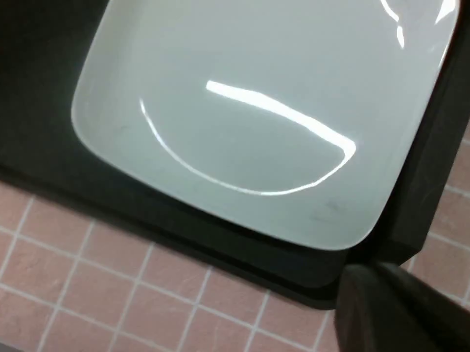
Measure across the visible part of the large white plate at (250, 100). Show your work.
True size ≈ 25.3 cm
Opposite edges: (100, 24), (413, 135)
Apparent size = sqrt((413 - 100)^2 + (135 - 24)^2) = 332 px
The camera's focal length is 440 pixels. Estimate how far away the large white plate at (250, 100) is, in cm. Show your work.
Distance from the camera = focal length * true size / apparent size = 440 * 25.3 / 332 = 33.5 cm
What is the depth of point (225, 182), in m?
0.34
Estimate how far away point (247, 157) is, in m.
0.34
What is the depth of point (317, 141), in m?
0.35
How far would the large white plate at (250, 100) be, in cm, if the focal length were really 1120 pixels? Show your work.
Distance from the camera = focal length * true size / apparent size = 1120 * 25.3 / 332 = 85.3 cm
